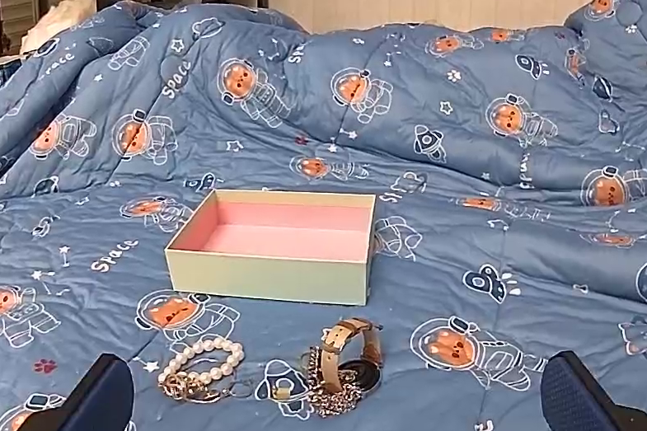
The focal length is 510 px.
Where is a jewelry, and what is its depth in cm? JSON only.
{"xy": [336, 382], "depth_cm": 36.3}
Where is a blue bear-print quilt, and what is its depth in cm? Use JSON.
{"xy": [625, 181], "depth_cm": 60.6}
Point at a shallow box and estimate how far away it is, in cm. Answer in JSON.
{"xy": [318, 226], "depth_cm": 60.9}
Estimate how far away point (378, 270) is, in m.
0.53
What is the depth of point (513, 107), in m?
0.78
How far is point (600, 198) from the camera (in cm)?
63.3
